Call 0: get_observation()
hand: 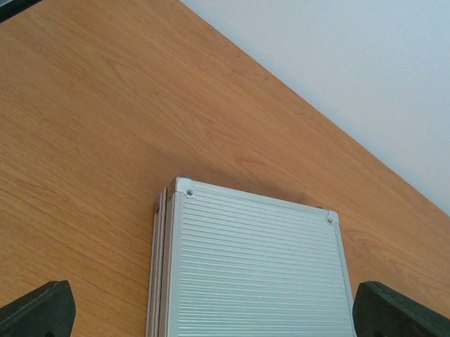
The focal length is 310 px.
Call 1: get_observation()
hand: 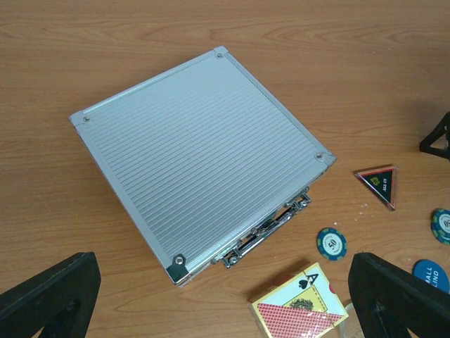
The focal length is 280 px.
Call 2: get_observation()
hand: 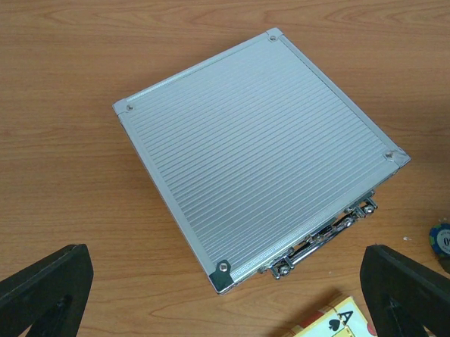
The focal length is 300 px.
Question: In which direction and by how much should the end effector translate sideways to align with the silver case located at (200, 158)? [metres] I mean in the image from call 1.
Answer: For the silver case located at (200, 158): 0.023 metres left.

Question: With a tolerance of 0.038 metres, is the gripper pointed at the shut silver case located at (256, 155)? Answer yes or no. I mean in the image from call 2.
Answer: No.

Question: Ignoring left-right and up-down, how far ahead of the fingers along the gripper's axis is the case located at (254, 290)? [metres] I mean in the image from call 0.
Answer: 0.139 metres.

